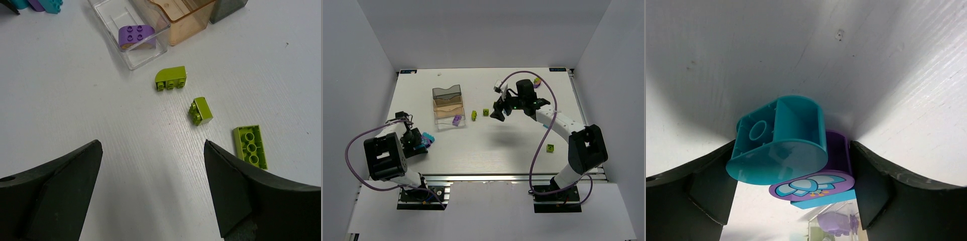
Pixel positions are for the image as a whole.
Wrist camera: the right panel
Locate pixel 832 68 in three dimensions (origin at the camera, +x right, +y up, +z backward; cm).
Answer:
(1.5, 2.8, -10.1)

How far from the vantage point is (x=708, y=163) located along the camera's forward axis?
0.315 ft

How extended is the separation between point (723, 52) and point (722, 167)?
0.061 meters

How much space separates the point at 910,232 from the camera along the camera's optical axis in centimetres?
6.8

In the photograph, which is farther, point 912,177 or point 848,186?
point 848,186

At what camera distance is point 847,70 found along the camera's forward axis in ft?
0.333

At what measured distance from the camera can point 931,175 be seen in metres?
0.202

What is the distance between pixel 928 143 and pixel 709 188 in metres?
0.159

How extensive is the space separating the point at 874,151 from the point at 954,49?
0.093 m

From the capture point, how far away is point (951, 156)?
0.567 ft

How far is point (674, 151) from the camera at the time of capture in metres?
0.160

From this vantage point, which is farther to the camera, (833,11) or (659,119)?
(659,119)

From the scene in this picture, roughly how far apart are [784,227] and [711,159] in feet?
1.048

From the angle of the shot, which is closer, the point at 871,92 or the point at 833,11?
the point at 833,11

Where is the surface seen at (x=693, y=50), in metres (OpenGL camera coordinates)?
(-0.051, 0.034, -0.091)

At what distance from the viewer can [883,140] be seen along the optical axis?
152mm

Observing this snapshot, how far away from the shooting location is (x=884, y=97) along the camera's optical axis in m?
0.117
